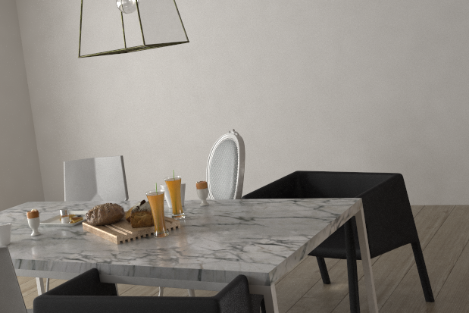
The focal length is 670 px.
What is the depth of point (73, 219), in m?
2.926
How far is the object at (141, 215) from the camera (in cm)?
252.5
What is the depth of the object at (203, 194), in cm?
285.0
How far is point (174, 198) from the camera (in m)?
2.642
